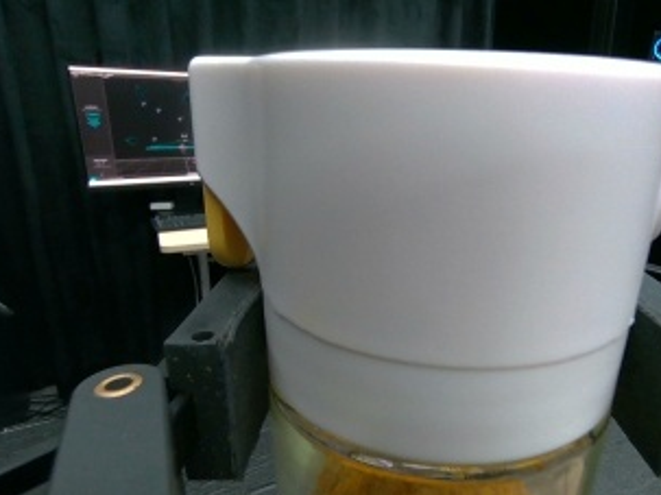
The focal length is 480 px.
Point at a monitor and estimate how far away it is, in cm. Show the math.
Location: (131, 101)
Edges: (127, 70), (142, 187)
Size in pixels = √((142 − 127)² + (187 − 70)²) = 118 px
Physical size ≈ 34.3 cm
Depth = focal length × physical size ÷ size in pixels = 480 × 34.3 ÷ 118 = 139.5 cm
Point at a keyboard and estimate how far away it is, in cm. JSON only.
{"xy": [169, 223], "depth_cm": 138.4}
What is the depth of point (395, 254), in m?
0.060
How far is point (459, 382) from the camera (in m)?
0.065
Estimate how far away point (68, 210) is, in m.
1.563
